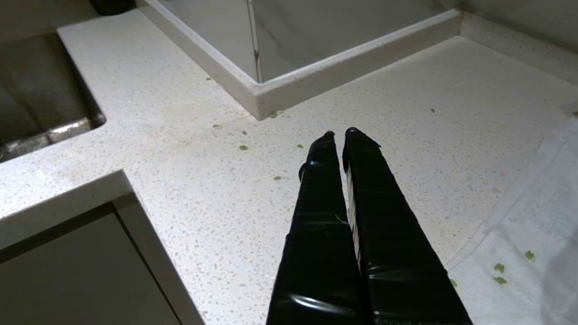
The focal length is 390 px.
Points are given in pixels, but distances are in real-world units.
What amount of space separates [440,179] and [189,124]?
325 mm

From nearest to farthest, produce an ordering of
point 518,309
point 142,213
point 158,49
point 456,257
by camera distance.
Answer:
point 518,309, point 456,257, point 142,213, point 158,49

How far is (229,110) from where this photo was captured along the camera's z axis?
0.55 metres

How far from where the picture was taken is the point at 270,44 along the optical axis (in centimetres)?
49.2

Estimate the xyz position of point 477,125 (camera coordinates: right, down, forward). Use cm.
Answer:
(24.4, -4.8, 49.0)

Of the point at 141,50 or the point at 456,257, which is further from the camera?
the point at 141,50

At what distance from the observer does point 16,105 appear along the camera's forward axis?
2.705 feet

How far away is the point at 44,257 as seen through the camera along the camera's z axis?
1.658 feet

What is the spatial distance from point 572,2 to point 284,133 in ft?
1.47

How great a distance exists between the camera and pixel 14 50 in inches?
30.38

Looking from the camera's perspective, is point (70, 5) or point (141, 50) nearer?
point (141, 50)

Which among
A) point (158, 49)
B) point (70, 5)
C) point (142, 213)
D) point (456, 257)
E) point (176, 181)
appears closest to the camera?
point (456, 257)

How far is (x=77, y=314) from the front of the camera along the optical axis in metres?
0.59

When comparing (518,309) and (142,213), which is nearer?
(518,309)

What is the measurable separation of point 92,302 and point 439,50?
666mm

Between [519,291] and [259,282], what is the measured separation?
226 millimetres

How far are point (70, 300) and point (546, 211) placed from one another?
2.011 feet

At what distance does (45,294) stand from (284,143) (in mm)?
377

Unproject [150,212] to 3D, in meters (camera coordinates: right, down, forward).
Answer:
(-0.145, 0.052, 0.425)

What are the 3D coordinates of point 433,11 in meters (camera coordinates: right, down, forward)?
(0.240, -0.250, 0.633)

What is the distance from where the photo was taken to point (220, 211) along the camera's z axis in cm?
41.8

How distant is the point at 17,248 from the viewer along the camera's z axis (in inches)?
18.76

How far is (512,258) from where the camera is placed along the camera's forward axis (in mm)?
347
